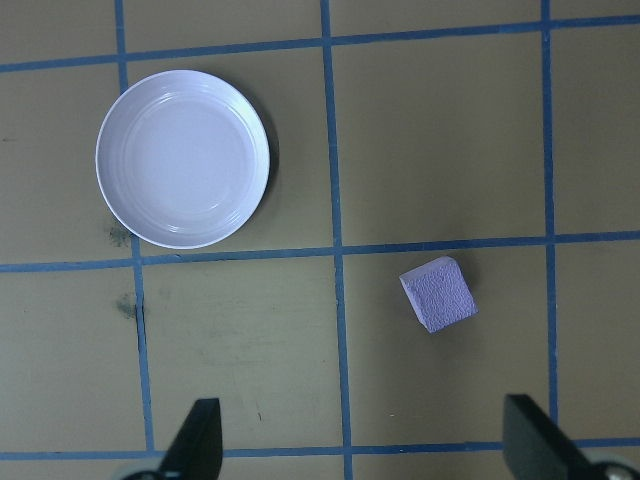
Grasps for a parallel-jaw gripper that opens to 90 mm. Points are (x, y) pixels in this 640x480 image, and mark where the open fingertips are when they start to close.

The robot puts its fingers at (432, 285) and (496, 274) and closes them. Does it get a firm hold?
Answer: No

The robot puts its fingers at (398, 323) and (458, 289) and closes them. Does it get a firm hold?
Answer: No

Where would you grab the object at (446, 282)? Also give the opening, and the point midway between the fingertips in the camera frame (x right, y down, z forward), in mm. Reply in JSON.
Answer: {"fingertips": [[402, 306], [470, 277]], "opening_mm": 80, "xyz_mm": [120, 59, 500]}

